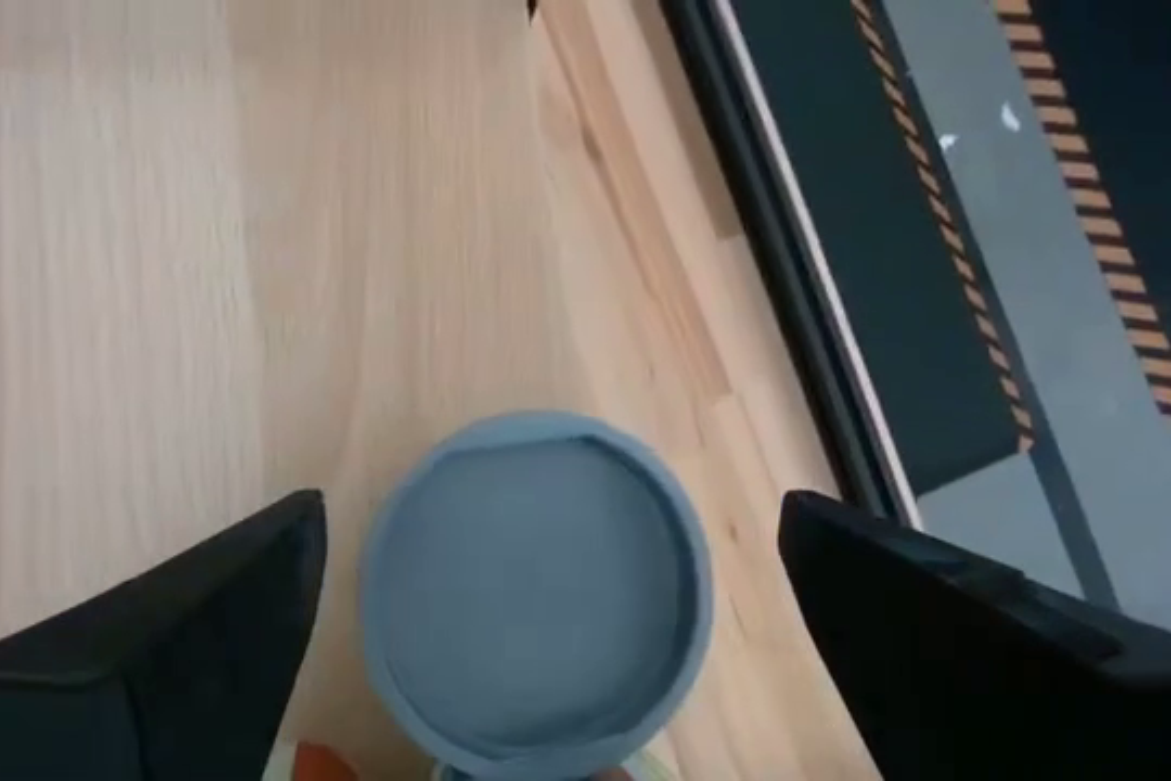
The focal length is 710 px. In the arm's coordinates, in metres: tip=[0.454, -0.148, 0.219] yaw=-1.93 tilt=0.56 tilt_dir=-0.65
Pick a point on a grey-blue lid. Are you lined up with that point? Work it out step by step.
Grey-blue lid: at (534, 578)
Going straight down, the gripper lands at: (536, 514)
Gap right in the picture ≈ 0.000 m
Gap up in the picture ≈ -0.011 m
Picture right, in the arm's axes = (cos(yaw), sin(yaw)) = (cos(-1.93), sin(-1.93)) = (-0.352, -0.936)
Picture up, in the arm's axes = (-sin(yaw), cos(yaw)) = (0.936, -0.352)
Move = gap right × picture right + gap up × picture up = 0.000 × (-0.352, -0.936) + (-0.011) × (0.936, -0.352) = (-0.010, 0.004) m
Goal = tip + move = (0.454, -0.148) + (-0.010, 0.004) = (0.444, -0.144) m
Distance to move = √((-0.010)² + 0.004²) = 0.011 m
Lined up (within 0.02 m)? 0.011 < 0.02, so yes
